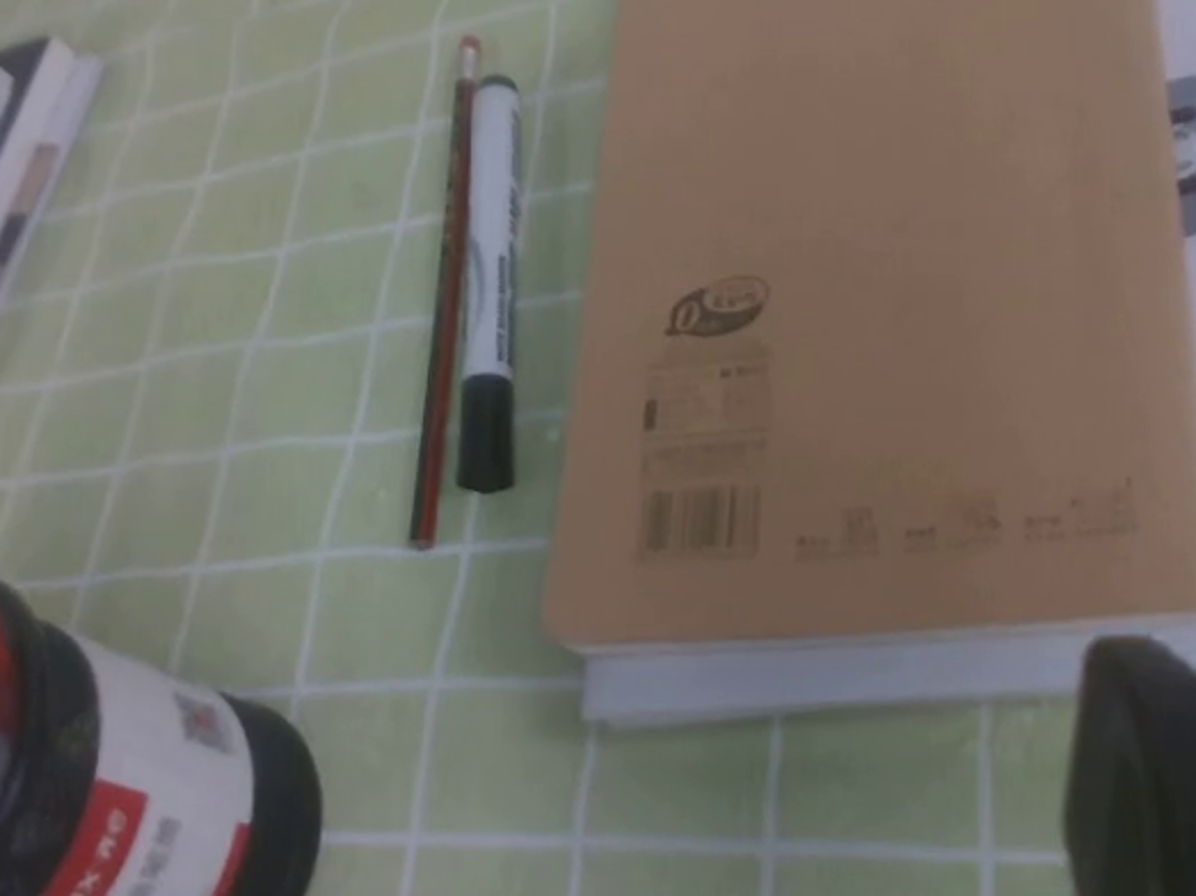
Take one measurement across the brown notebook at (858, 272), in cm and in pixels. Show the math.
True span ≈ 14.1 cm
Edge pixels: (589, 287), (1180, 255)
Span in pixels = √((1180 - 589)² + (287 - 255)²) = 592 px
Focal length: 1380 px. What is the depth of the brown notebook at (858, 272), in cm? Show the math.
Depth = focal length × true span / span in pixels = 1380 × 14.1 / 592 = 32.9 cm
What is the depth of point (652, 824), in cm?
31.9
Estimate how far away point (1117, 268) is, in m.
0.300
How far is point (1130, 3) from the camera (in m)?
0.330
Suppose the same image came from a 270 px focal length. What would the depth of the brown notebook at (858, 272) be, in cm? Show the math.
Depth = focal length × true span / span in pixels = 270 × 14.1 / 592 = 6.4 cm
